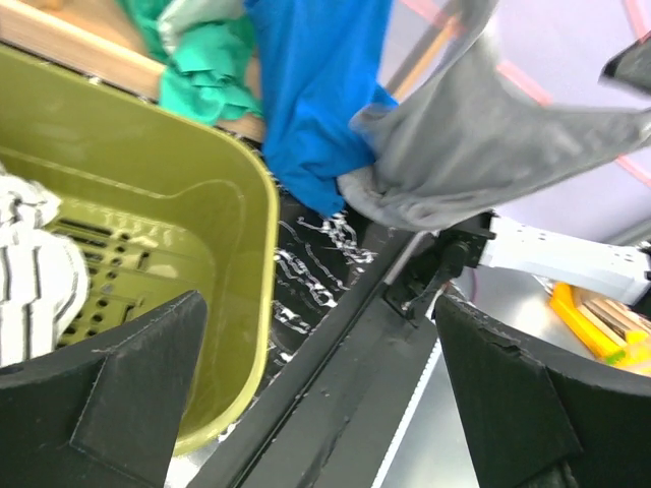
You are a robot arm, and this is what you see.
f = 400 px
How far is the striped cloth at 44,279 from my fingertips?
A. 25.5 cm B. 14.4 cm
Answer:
A
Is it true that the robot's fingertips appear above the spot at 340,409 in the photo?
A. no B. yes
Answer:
B
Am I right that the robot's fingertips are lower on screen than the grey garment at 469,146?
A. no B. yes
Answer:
B
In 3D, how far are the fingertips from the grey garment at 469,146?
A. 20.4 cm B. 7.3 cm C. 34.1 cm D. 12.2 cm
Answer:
C
